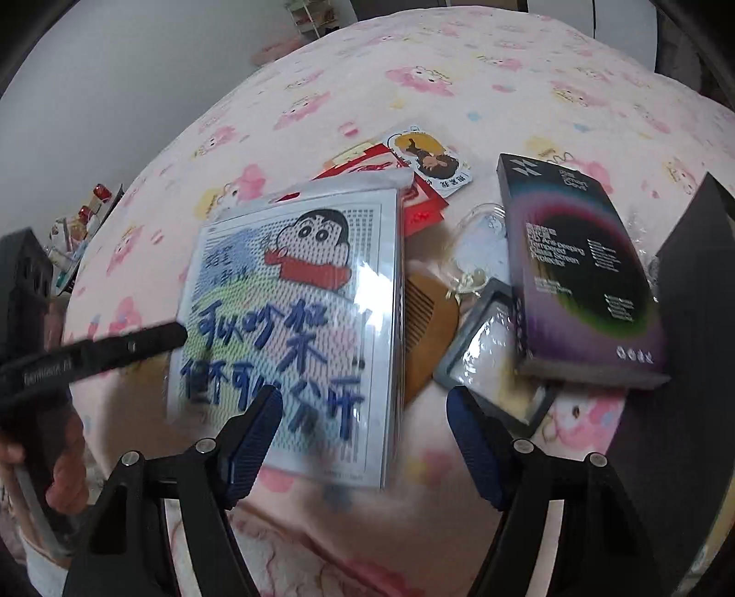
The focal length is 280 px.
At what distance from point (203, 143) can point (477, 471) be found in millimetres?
557

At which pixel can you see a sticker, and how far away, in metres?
(432, 161), 0.221 metres

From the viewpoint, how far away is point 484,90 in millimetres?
257

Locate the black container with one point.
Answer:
(689,358)

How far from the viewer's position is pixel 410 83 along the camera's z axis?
26.0 cm

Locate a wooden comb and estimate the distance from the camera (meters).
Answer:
(427, 322), 0.170 meters

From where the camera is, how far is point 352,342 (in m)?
0.15

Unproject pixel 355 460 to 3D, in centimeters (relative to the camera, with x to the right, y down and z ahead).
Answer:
(-0.4, 7.4, 13.2)

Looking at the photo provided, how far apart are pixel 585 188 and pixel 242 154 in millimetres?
377

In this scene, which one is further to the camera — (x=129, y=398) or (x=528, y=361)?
(x=129, y=398)

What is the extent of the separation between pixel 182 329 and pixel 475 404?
0.17 meters

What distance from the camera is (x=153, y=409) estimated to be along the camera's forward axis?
0.647ft

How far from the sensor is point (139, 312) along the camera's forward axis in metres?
0.24

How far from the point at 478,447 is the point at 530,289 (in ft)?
0.28

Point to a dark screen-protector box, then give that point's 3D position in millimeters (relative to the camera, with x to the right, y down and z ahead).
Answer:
[584,271], at (125, -25, 125)

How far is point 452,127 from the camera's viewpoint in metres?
0.23

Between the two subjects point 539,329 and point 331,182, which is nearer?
point 539,329

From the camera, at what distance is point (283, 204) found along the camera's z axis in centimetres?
18.4

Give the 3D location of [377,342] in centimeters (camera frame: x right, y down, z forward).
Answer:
(0.7, 1.4, 14.3)

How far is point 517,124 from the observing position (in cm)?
22.5

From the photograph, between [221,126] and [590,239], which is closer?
[590,239]
